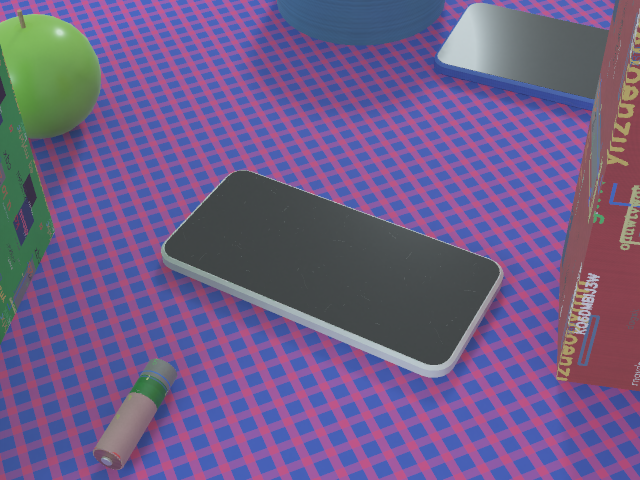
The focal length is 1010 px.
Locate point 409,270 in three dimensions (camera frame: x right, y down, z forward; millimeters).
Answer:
(43, 15, 486)

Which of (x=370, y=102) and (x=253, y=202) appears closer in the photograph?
(x=253, y=202)

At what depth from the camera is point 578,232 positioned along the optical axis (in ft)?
1.402

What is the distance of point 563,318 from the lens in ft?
1.470

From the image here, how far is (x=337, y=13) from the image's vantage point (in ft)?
2.040

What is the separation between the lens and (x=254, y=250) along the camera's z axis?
0.498m

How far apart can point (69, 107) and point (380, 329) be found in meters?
0.217

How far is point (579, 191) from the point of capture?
0.444 metres

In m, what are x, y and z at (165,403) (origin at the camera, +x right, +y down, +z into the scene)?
(-0.068, 0.072, 0.444)

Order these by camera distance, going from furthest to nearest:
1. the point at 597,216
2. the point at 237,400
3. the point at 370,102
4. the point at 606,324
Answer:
the point at 370,102, the point at 237,400, the point at 606,324, the point at 597,216

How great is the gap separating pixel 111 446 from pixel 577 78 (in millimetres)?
347

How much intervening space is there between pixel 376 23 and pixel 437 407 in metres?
0.279

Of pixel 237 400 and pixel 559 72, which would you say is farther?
pixel 559 72

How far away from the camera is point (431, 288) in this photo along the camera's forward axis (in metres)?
0.477

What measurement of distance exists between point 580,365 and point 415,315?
0.077m

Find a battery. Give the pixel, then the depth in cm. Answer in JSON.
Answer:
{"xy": [135, 414], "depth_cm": 42.4}

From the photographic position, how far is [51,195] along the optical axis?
1.780ft

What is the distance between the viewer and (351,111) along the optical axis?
1.930 ft
